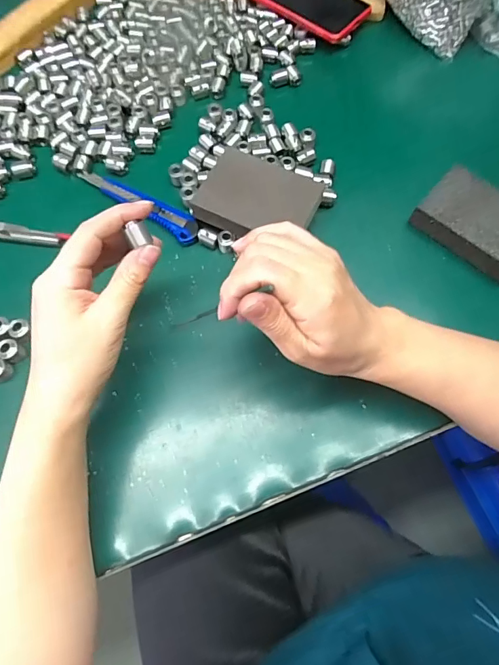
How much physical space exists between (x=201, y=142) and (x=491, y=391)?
13.20 inches

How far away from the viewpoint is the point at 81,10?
18.91 inches

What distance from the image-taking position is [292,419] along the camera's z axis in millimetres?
356

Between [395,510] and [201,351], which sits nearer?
[201,351]

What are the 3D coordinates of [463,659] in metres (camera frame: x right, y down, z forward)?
(0.100, 0.149, 0.227)

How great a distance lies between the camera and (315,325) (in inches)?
9.90

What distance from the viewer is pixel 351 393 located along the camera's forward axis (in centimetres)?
36.4

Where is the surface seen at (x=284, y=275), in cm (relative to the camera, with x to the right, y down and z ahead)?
(1.9, -3.2, 24.2)

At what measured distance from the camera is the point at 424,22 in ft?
1.481

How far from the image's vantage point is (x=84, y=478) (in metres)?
0.305

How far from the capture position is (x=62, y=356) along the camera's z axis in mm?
264

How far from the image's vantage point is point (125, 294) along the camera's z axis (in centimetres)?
27.2

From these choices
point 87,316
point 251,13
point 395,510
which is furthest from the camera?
point 395,510

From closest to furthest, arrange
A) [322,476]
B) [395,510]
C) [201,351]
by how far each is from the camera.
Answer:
[322,476], [201,351], [395,510]

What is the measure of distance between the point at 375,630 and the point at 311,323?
0.560 ft

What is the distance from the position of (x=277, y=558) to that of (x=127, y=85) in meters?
0.483

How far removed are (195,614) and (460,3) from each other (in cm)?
64.5

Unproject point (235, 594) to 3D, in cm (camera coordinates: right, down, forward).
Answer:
(-1.0, 20.5, 38.7)

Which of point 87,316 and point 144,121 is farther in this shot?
point 144,121

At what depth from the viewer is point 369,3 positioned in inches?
18.78

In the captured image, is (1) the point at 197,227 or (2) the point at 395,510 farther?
(2) the point at 395,510

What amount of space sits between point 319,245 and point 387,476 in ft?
2.728

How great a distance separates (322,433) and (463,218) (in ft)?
0.735
